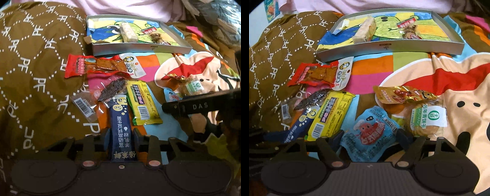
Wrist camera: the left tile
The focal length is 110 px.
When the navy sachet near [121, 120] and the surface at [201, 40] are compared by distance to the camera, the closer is the navy sachet near [121, 120].
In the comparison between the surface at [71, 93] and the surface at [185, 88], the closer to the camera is the surface at [71, 93].
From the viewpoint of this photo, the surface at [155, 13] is 43 centimeters away.
